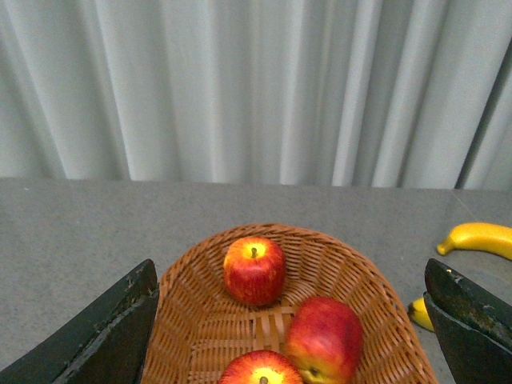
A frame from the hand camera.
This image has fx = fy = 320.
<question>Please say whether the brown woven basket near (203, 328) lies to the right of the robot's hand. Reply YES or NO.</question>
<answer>NO</answer>
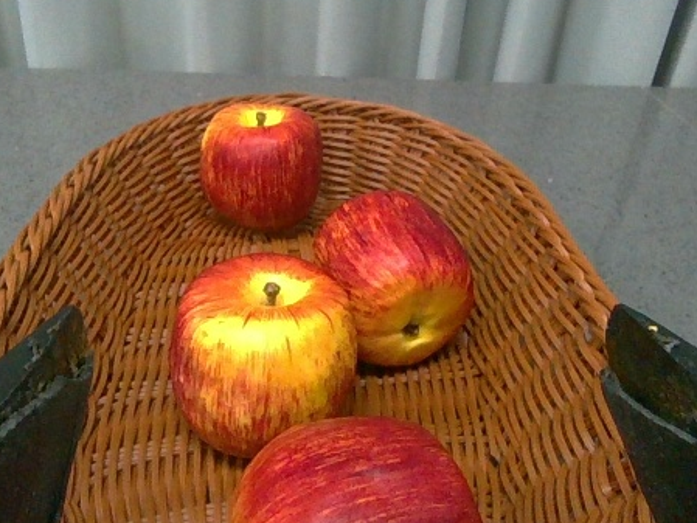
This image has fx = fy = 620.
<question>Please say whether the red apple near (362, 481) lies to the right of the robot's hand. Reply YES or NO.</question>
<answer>YES</answer>
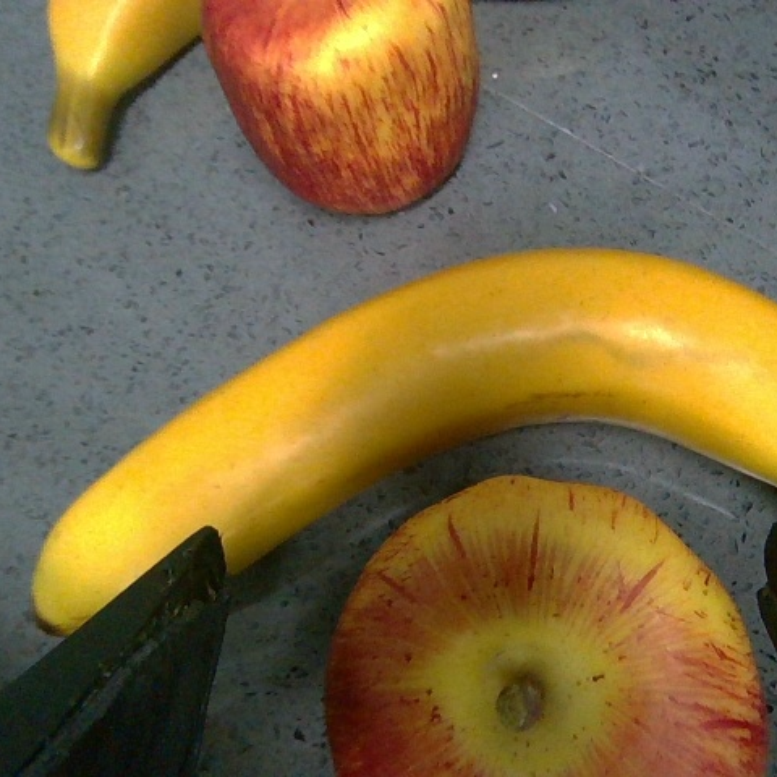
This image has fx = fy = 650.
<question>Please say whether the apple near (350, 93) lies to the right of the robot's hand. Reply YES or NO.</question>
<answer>NO</answer>
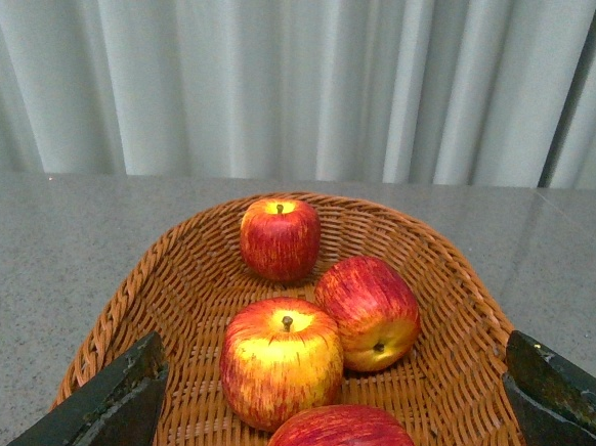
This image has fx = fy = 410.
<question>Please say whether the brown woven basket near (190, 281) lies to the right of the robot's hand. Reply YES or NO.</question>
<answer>NO</answer>
